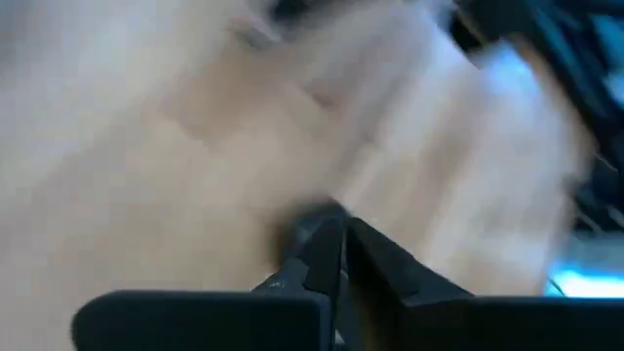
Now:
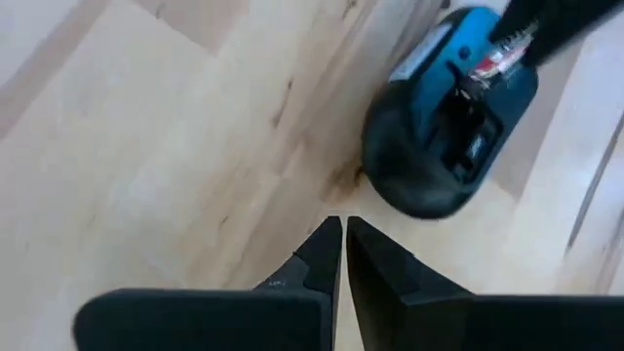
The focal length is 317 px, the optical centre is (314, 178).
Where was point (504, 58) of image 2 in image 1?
moved
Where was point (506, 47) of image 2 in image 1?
moved
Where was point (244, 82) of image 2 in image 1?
[243, 177]
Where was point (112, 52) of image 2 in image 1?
[160, 146]
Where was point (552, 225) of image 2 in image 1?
hidden
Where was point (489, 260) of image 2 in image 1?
hidden
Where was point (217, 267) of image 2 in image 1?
hidden
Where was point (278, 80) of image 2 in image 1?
[266, 178]
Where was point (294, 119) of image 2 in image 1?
[273, 206]
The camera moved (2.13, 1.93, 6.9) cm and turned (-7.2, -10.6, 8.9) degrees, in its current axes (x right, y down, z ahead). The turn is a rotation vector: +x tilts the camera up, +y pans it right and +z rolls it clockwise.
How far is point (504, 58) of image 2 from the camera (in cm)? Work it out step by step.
Same point in image 1: it moved, so can't triangulate
Estimated depth ≈ 10.7 cm
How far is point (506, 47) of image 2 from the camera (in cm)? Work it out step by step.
Same point in image 1: it moved, so can't triangulate
Estimated depth ≈ 10.6 cm
